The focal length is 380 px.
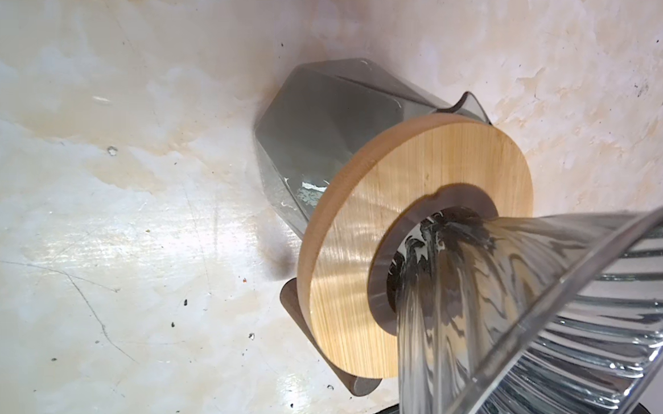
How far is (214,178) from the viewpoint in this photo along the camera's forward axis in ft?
0.676

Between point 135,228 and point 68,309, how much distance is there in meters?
0.047

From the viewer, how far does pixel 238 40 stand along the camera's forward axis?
187 millimetres

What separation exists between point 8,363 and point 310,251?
172 millimetres

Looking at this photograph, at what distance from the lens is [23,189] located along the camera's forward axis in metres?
0.180

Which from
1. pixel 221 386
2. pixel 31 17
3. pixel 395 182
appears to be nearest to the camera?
pixel 395 182

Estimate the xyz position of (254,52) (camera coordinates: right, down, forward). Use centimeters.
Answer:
(-3.3, -6.6, 19.1)

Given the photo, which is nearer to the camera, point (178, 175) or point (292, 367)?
point (178, 175)

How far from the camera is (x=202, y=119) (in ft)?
0.635

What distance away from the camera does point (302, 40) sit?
7.72 inches

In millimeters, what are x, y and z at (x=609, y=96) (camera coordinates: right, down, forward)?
(247, -93, 305)

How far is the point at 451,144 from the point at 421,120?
0.039 ft

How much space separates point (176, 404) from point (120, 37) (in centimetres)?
19.0

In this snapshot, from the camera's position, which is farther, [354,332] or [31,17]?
[31,17]

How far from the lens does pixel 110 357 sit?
0.221m

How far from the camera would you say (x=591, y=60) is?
0.279m

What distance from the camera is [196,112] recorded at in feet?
0.629

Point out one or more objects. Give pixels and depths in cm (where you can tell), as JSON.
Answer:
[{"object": "round wooden collar", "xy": [375, 241], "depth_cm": 12.2}, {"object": "dark grey faceted jug", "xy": [329, 116]}]
